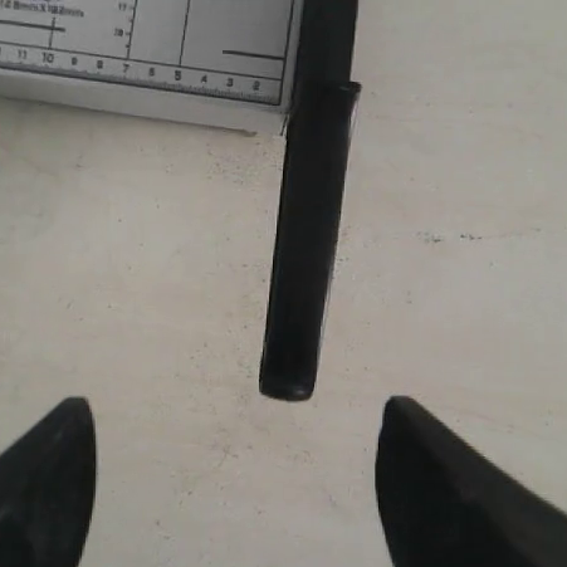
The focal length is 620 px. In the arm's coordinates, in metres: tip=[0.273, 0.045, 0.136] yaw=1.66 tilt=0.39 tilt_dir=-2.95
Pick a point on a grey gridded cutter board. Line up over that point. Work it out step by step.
Grey gridded cutter board: at (201, 62)
Where the gripper would land: (246, 361)
Gap right in the image ≈ -0.020 m
Gap up in the image ≈ 0.117 m
Image right, in the arm's axes = (cos(yaw), sin(yaw)) = (cos(1.66), sin(1.66)) = (-0.089, 0.996)
Image up, in the arm's axes = (-sin(yaw), cos(yaw)) = (-0.996, -0.089)
Move = gap right × image right + gap up × image up = -0.020 × (-0.089, 0.996) + 0.117 × (-0.996, -0.089) = (-0.115, -0.030) m
Target = tip + move = (0.273, 0.045) + (-0.115, -0.030) = (0.158, 0.015) m
Distance to move = √((-0.115)² + (-0.030)²) = 0.119 m
Already lined up (within 0.02 m)? 0.119 ≥ 0.02, so no
